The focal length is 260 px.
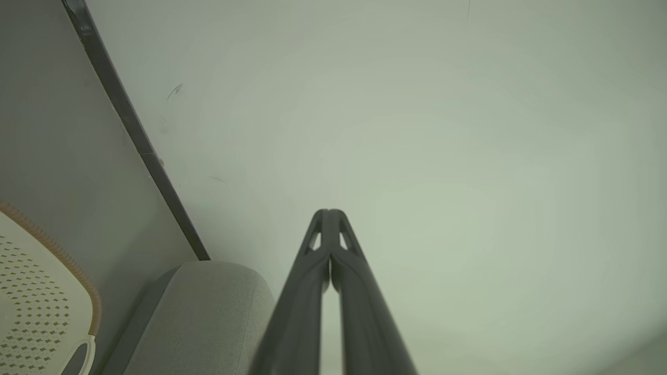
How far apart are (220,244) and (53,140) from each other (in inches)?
19.59

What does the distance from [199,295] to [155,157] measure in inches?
15.96

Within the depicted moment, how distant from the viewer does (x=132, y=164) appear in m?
0.682

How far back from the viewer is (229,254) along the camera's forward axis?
2.880 feet

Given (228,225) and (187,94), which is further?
(228,225)

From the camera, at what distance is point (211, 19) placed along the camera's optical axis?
1.820 ft

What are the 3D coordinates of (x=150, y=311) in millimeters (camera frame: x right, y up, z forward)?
(-461, -280, 618)

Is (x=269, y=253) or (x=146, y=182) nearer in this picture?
(x=146, y=182)

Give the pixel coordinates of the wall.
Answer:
[469, 129]

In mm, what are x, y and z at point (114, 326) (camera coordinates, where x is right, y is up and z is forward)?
(-557, -322, 613)

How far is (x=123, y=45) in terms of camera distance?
1.833 feet

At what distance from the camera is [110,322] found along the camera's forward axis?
0.608m

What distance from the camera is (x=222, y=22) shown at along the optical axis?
560 mm

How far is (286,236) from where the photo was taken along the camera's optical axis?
0.838 metres

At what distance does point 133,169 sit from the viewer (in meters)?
0.686

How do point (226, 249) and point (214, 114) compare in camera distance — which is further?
point (226, 249)

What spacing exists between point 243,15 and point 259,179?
406 mm

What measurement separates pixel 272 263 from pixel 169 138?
50.6 centimetres
